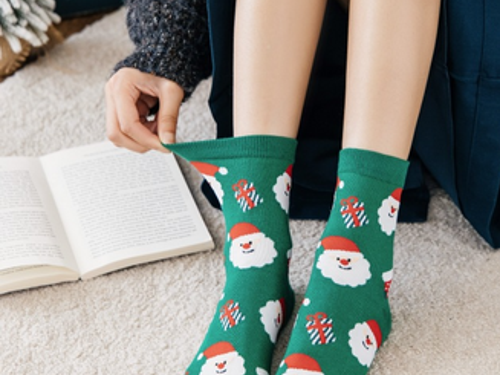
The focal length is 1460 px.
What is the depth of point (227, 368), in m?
1.342
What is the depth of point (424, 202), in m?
1.616
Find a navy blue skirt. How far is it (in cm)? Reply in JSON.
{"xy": [479, 3], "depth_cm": 145.0}
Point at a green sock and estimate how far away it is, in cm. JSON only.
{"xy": [337, 314], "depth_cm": 136.4}
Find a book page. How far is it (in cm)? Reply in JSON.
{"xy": [123, 205], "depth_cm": 158.9}
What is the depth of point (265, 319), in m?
1.380
